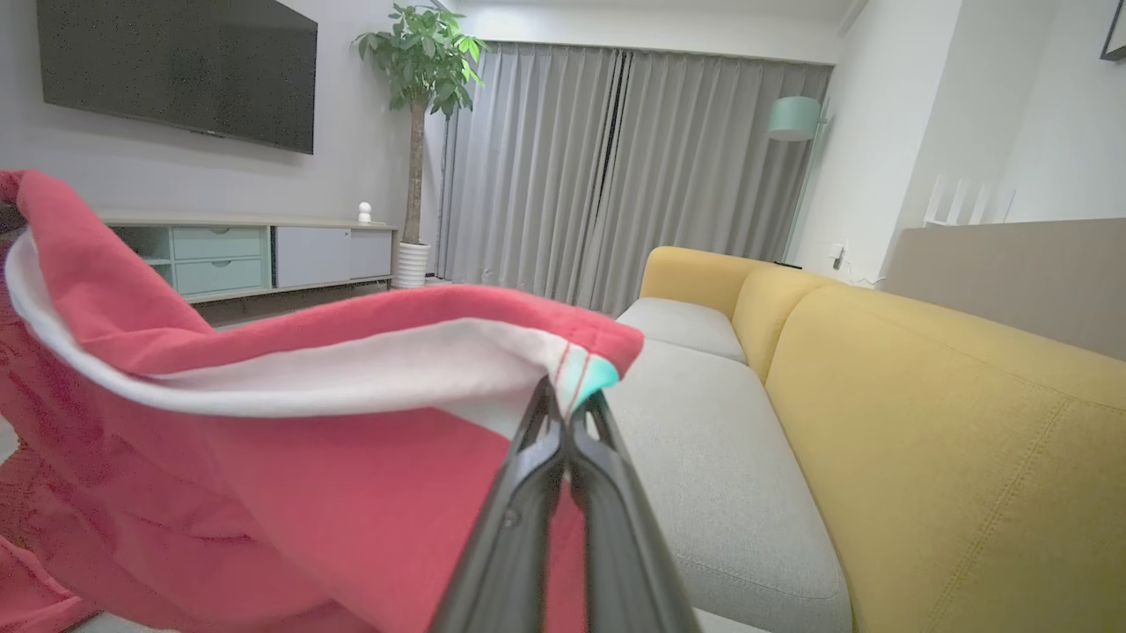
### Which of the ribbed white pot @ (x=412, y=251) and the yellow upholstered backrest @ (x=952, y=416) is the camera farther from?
The ribbed white pot

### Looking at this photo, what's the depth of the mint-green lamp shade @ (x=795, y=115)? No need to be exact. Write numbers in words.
Nine feet

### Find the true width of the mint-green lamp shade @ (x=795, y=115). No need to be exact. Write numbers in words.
One foot

